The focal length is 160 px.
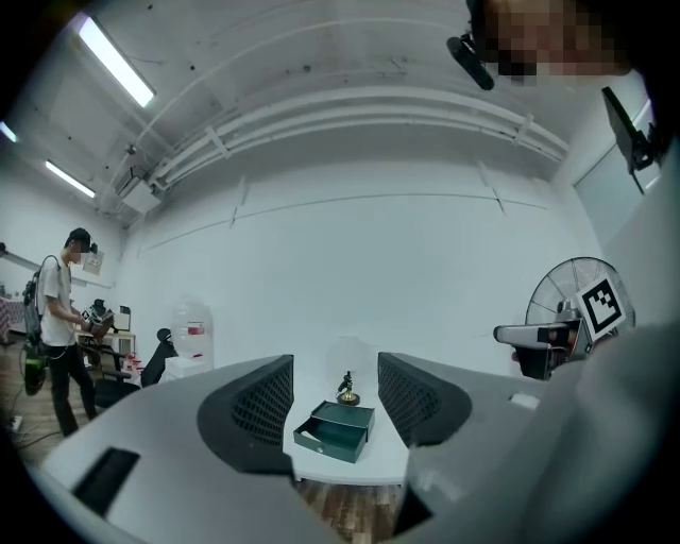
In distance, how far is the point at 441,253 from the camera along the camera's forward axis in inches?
40.08

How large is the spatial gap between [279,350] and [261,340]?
6.34 inches

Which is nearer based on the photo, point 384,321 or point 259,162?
point 384,321

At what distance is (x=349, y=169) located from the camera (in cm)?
136.0

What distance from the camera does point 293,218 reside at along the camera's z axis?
1.29m

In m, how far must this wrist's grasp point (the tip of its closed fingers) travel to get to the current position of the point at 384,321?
0.93

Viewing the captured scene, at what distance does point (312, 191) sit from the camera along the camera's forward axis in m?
1.34

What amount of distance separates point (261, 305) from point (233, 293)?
0.32 m

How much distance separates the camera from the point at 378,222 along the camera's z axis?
3.793 feet

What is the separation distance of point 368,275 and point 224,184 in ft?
6.92

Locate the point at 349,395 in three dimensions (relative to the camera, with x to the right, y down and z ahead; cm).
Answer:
(5.3, 70.4, 77.5)

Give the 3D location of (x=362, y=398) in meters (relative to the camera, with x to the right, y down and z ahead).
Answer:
(0.144, 0.792, 0.838)

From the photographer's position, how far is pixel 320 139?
157.8 centimetres

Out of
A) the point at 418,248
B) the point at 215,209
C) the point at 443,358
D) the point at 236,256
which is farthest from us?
the point at 215,209

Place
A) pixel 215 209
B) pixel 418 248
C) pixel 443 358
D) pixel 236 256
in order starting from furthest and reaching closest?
1. pixel 215 209
2. pixel 236 256
3. pixel 418 248
4. pixel 443 358

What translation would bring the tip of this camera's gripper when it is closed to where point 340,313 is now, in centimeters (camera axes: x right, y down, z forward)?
(-0.3, 22.0, 90.6)

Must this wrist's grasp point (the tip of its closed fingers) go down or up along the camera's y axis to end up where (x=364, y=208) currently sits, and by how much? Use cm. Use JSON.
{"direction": "up", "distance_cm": 55.3}

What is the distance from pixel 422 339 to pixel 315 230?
1083mm

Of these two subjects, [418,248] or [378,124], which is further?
[378,124]

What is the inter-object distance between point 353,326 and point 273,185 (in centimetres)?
152.6

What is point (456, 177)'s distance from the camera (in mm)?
1175

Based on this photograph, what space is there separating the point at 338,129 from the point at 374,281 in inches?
76.57

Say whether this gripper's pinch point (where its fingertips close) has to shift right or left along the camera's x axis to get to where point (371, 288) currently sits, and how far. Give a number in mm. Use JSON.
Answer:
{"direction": "right", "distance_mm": 199}

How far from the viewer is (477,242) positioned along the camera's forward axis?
3.249 feet

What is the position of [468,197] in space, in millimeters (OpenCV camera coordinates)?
(1121, -655, 1106)

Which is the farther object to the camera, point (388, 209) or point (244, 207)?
point (244, 207)

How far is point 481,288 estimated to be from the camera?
2.952 feet
